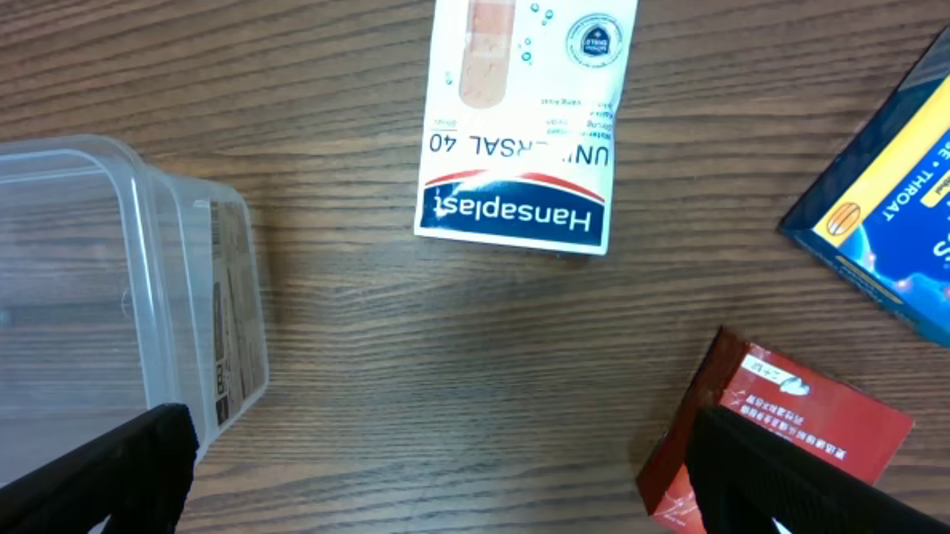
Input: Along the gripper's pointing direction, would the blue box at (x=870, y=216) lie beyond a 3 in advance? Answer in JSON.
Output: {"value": true}
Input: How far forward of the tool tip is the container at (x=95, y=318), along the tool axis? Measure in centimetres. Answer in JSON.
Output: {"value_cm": 16.2}
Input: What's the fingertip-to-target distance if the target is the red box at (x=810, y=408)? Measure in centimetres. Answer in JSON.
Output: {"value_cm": 19.3}
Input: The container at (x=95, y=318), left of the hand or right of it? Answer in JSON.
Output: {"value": "left"}
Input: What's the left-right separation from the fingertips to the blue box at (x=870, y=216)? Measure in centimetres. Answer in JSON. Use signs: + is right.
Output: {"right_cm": 17.1}
